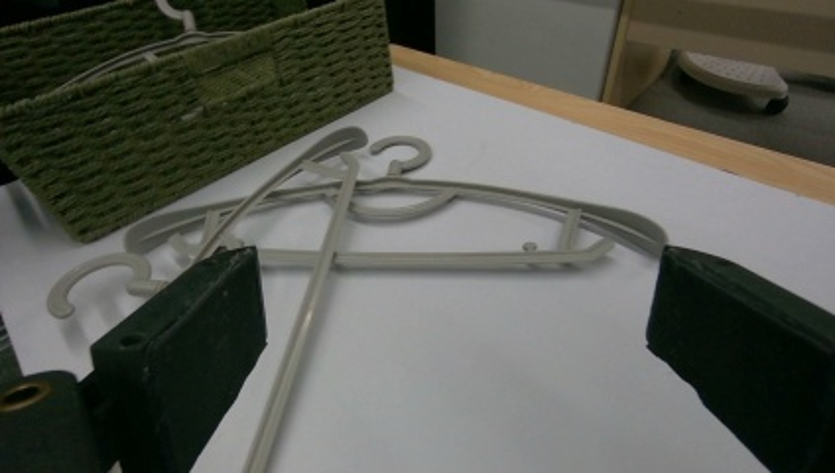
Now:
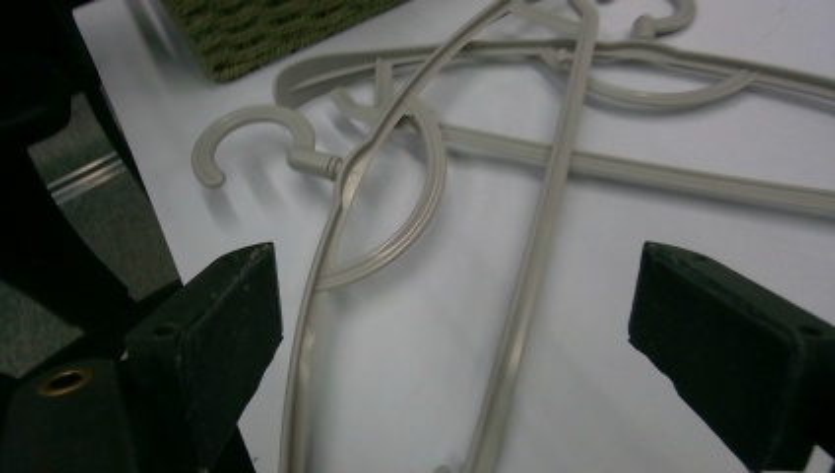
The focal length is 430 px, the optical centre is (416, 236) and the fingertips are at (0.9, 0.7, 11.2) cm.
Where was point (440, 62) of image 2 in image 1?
[249, 206]
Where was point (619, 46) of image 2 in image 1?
[376, 181]
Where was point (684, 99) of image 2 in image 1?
[416, 209]
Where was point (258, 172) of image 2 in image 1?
[108, 303]
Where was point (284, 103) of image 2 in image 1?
[134, 251]
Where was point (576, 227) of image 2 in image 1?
[341, 302]
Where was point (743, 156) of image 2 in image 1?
[453, 240]
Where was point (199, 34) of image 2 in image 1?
[65, 210]
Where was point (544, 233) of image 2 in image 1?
[315, 309]
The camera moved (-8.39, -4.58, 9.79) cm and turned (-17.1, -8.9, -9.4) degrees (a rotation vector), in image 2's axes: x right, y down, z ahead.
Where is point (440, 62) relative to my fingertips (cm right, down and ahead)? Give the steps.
In image 1: (249, 206)
Lens distortion: small
With the camera's turn undone = (249, 206) rotated by (17.1, 8.9, 9.4) degrees = (331, 52)
Parallax in x = 331 − 440 = -109 px
Pixels from centre = 331 − 416 = -85 px
Depth = (focal length × move right − pixels from centre × move ahead) ÷ parallax = (430 × (-8.39) − (-85) × 9.79) ÷ (-109) = (-3607.7 − (-832.15)) ÷ (-109) = -2775.55 ÷ (-109) = 25.5 cm
Right of the camera = (x − centre x) × depth ÷ focal length = (440 − 416) × 25.5 ÷ 430 = 1.4 cm
Down from the camera = (y − centre y) × depth ÷ focal length = (62 − 236) × 25.5 ÷ 430 = -10.3 cm
From the fingertips = (right, down, depth) − fingertips = (1.4, -10.3, 25.5) − (0.9, 0.7, 11.2) = (0.5, -11.0, 14.3) cm
Between the fingers? no
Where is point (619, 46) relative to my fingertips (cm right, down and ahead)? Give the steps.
In image 1: (376, 181)
Lens distortion: small
With the camera's turn undone = (376, 181) rotated by (17.1, 8.9, 9.4) degrees = (464, 41)
Parallax in x = 464 − 619 = -155 px
Pixels from centre = 464 − 416 = 48 px
Depth = (focal length × move right − pixels from centre × move ahead) ÷ parallax = (430 × (-8.39) − 48 × 9.79) ÷ (-155) = (-3607.7 − 469.92) ÷ (-155) = -4077.62 ÷ (-155) = 26.3 cm
Right of the camera = (x − centre x) × depth ÷ focal length = (619 − 416) × 26.3 ÷ 430 = 12.4 cm
Down from the camera = (y − centre y) × depth ÷ focal length = (46 − 236) × 26.3 ÷ 430 = -11.6 cm
From the fingertips = (right, down, depth) − fingertips = (12.4, -11.6, 26.3) − (0.9, 0.7, 11.2) = (11.5, -12.3, 15.1) cm
Between the fingers? no
